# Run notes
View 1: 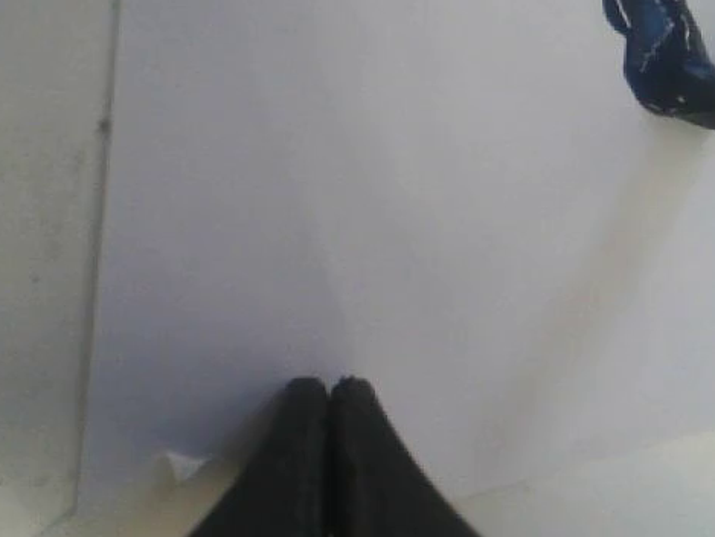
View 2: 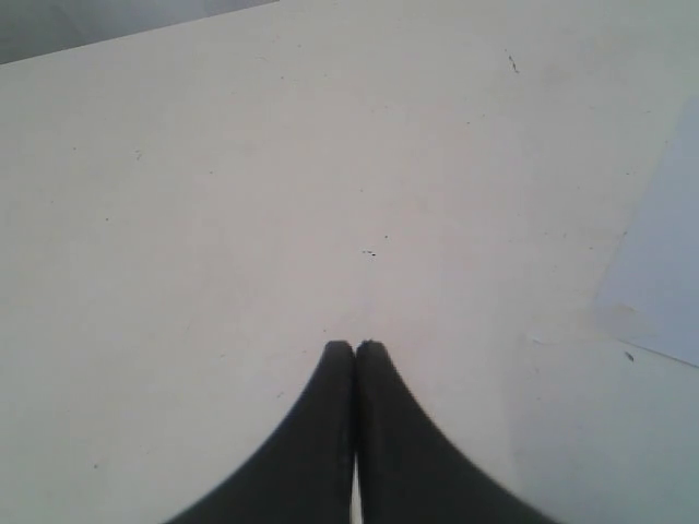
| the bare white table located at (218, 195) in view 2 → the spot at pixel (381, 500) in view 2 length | 366 mm |
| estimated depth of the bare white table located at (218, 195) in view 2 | 410 mm |
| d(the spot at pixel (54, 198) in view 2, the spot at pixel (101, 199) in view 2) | 51 mm |
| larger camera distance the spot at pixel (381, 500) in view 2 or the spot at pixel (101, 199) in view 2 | The spot at pixel (101, 199) in view 2 |
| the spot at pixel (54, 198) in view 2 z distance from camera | 462 mm |
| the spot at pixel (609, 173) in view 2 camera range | 334 mm |
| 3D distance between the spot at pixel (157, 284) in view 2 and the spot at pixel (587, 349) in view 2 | 259 mm |
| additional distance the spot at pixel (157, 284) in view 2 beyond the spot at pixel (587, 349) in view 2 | 102 mm |
